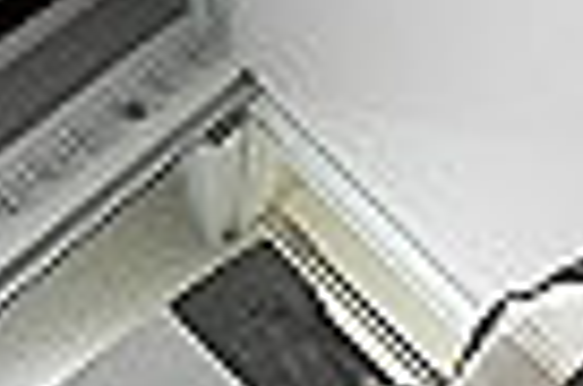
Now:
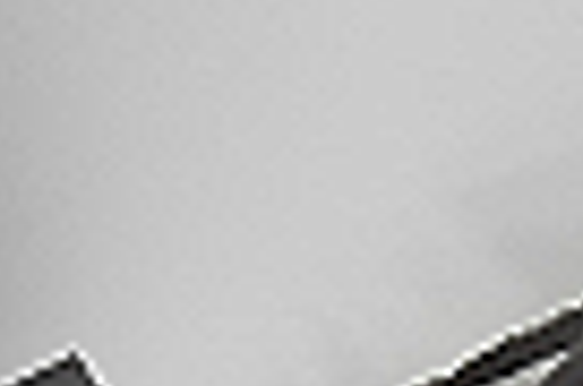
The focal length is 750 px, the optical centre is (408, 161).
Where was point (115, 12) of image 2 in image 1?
out of view
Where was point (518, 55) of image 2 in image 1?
out of view
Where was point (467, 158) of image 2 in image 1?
out of view
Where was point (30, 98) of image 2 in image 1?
out of view
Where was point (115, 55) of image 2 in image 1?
out of view
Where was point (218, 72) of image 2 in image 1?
out of view
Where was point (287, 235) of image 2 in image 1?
out of view
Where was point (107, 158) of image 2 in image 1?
out of view
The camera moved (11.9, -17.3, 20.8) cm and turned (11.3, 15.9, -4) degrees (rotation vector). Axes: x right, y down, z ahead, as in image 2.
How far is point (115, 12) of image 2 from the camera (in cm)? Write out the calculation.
In image 1: out of view, so can't triangulate
Depth by eye ≈ 47.4 cm
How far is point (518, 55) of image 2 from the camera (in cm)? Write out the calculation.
In image 1: out of view, so can't triangulate
Depth by eye ≈ 32.1 cm
